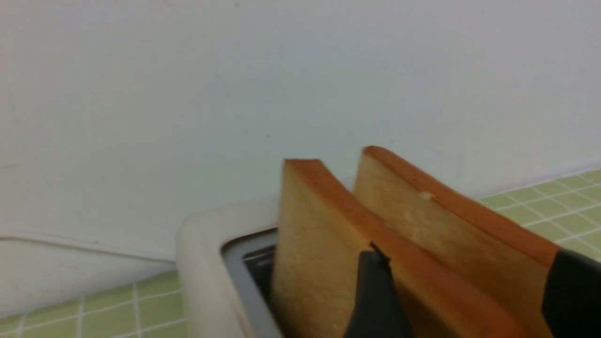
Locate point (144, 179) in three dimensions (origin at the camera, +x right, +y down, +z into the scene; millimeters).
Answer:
(-153, 5, 412)

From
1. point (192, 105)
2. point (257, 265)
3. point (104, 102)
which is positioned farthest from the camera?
point (192, 105)

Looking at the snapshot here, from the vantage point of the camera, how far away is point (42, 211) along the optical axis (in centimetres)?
38.8

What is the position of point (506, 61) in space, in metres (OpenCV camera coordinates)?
(0.253, -0.141, 0.530)

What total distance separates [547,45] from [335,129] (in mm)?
309

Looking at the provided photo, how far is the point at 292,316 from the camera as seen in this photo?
192 millimetres

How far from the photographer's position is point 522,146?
609mm

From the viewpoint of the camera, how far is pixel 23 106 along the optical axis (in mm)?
349

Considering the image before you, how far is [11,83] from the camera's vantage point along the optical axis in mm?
339

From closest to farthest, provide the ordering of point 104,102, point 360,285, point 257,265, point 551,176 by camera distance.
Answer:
point 360,285 → point 257,265 → point 104,102 → point 551,176

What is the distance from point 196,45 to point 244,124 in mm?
88

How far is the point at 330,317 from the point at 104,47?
0.997 ft

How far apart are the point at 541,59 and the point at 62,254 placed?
1.976 ft

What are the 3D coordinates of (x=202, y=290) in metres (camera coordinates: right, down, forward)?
(-0.049, 0.057, 0.207)

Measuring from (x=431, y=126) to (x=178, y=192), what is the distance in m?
0.311

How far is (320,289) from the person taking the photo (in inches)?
6.63

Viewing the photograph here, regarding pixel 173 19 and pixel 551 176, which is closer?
pixel 173 19

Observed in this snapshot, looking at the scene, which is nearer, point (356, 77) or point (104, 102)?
point (104, 102)

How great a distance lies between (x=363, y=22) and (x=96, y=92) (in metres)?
0.262

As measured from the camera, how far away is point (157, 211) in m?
0.430

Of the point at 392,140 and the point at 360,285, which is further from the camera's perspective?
the point at 392,140

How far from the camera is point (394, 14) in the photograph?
443 millimetres

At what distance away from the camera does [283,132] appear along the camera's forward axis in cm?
44.6
